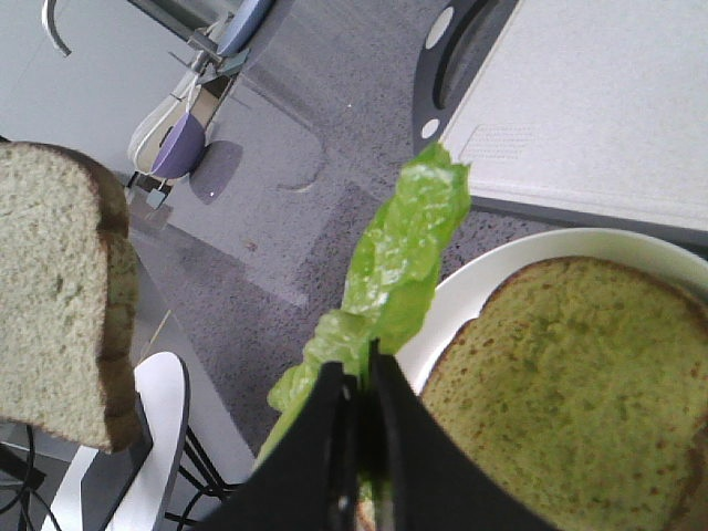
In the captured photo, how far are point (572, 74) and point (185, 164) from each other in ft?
2.629

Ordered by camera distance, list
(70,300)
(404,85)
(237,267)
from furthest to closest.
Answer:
(237,267)
(404,85)
(70,300)

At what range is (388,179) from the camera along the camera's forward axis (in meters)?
0.399

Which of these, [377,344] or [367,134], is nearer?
[377,344]

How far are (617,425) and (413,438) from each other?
0.110 metres

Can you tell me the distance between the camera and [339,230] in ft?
1.392

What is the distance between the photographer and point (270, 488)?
0.070 metres

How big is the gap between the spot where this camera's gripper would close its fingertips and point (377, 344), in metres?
0.013

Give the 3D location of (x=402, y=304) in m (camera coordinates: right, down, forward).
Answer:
(0.012, 0.012, 0.127)

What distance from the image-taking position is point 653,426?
0.507 feet

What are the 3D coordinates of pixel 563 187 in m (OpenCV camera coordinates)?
(0.099, -0.030, 0.253)

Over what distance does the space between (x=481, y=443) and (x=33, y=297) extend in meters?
0.211

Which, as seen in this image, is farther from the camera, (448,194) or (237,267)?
(237,267)

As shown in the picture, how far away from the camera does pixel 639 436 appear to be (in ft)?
0.512

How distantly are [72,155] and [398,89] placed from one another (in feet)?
0.938

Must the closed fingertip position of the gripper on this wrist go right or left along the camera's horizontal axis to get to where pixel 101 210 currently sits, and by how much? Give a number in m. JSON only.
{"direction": "left", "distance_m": 0.114}

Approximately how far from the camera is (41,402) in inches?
10.31

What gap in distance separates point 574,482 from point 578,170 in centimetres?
14.3

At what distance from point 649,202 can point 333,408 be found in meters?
0.177

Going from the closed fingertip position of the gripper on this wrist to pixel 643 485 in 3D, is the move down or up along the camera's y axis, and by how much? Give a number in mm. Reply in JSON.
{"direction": "down", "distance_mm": 31}

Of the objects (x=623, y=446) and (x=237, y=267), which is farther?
(x=237, y=267)

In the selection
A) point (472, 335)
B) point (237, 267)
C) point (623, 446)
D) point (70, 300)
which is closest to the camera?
point (623, 446)

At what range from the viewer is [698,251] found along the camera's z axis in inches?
7.50

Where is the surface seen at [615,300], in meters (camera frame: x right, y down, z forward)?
(0.088, 0.016, 0.183)

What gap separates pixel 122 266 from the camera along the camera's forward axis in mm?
249

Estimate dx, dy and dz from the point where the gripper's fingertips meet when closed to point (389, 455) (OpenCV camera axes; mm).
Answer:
(3, -3, -39)

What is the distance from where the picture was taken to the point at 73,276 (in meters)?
0.250
